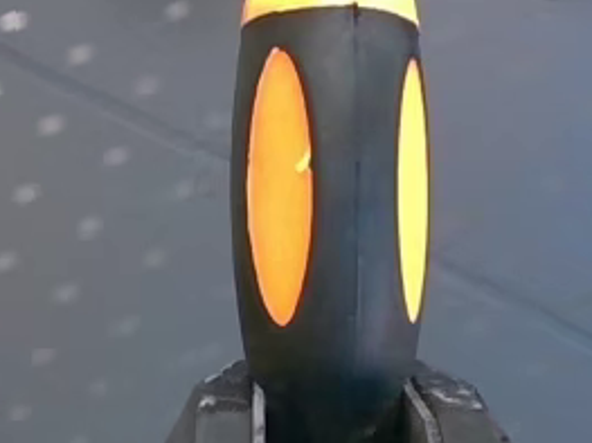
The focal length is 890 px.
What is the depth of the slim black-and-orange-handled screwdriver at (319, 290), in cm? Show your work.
Physical size ~ 2.4 cm
Opposite edges: (237, 290), (424, 290)
Size in the image = 424 - 237 = 187 px
Distance = focal length * physical size / size in the image = 890 * 2.4 / 187 = 11.4 cm
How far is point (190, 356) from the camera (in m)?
0.293
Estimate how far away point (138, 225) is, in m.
0.286
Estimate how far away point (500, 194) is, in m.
0.260
